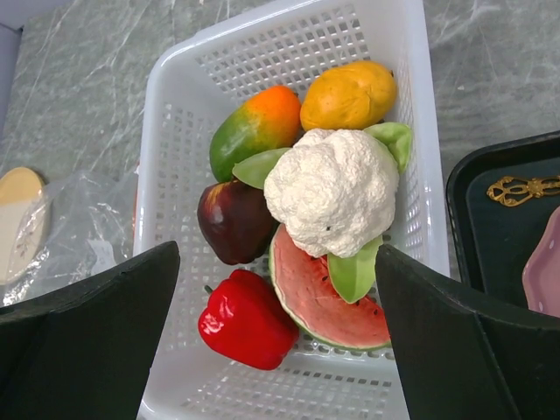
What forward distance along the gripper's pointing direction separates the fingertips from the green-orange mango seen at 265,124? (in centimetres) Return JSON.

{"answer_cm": 19.3}

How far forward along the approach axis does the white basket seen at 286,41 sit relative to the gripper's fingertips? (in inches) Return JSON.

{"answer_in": 9.3}

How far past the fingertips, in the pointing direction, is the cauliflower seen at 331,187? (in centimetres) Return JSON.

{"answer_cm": 9.6}

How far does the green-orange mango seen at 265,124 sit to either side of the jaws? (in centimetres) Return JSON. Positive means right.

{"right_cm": -1.7}

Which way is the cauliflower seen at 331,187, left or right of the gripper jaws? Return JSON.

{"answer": "right"}

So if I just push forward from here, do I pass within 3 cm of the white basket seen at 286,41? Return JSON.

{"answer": true}

